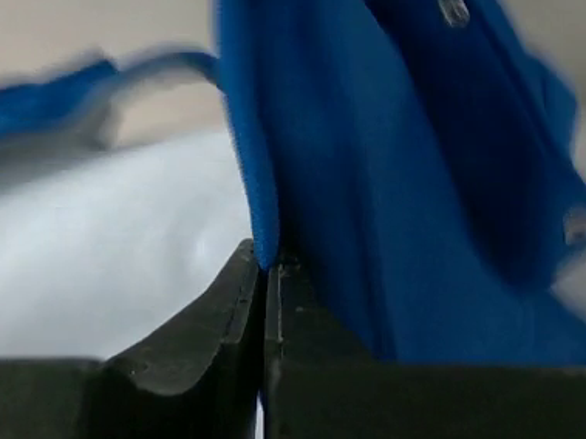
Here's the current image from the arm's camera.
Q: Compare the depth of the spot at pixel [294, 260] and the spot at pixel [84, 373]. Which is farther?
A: It would be the spot at pixel [294, 260].
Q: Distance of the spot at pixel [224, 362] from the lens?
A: The depth is 3.1 inches.
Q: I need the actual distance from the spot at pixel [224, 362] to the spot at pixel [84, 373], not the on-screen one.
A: 1.8 inches or so.
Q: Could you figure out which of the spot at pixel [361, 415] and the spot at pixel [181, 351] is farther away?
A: The farther one is the spot at pixel [181, 351].
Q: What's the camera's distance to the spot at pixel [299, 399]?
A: Around 1.3 inches.
